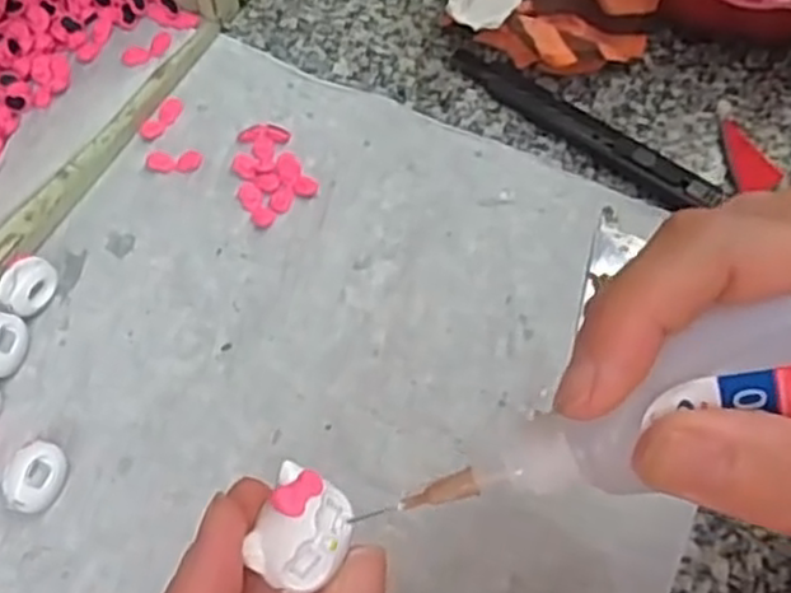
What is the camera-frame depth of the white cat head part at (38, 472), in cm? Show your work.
Edges: (35, 440), (35, 513)
Actual size parallel to the image plane ~ 2.7 cm
Apparent size = 513 - 440 = 73 px
Focal length ~ 900 px
Distance from the camera = focal length * actual size / apparent size = 900 * 2.7 / 73 = 33.3 cm
